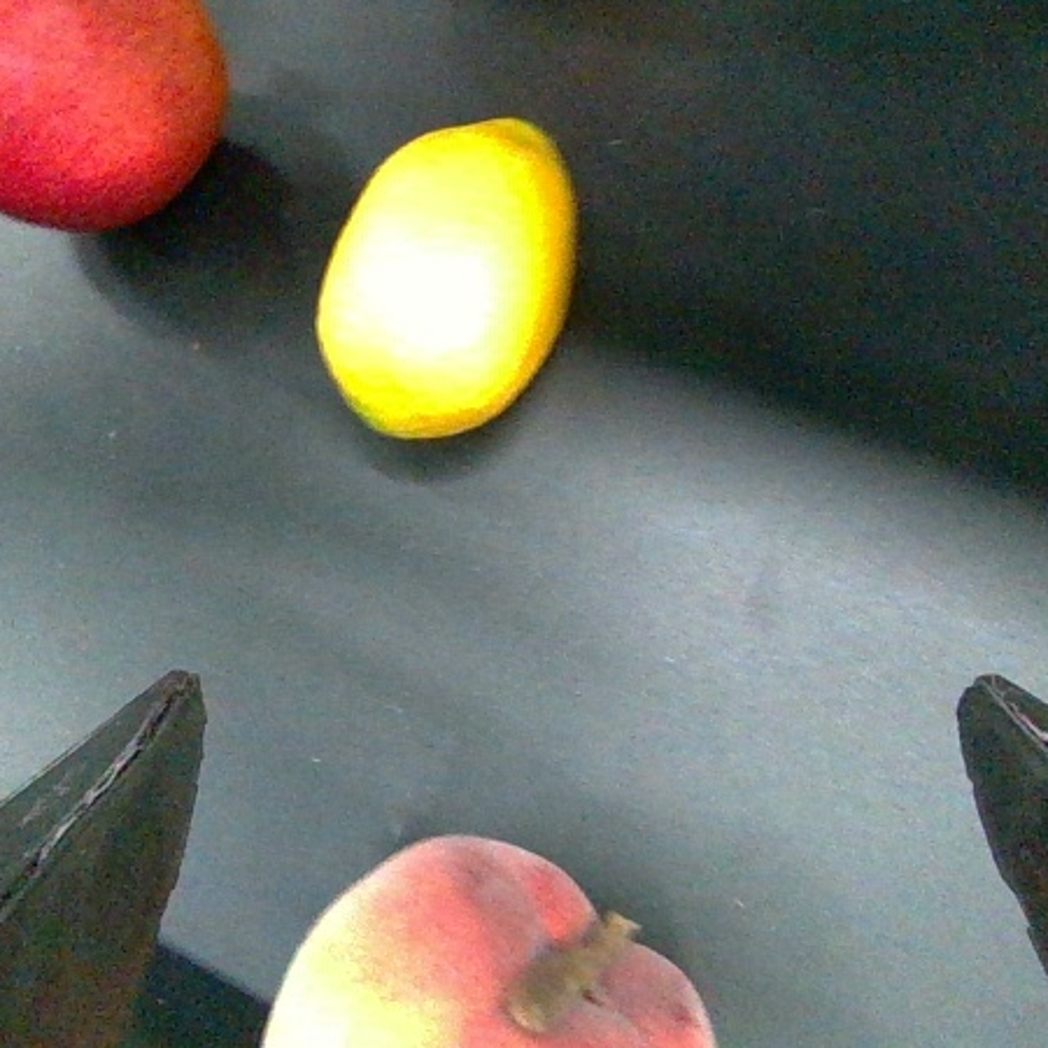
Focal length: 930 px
Q1. If someone pokes the left side of the peach near (485, 958) from the camera's perspective, does it slide farther or closer with respect to the pomegranate near (45, 71)?
A1. Farther.

Q2. Which way could the pomegranate near (45, 71) slide in the image and risk hitting the lemon near (445, 280), left or right?
A2. Right.

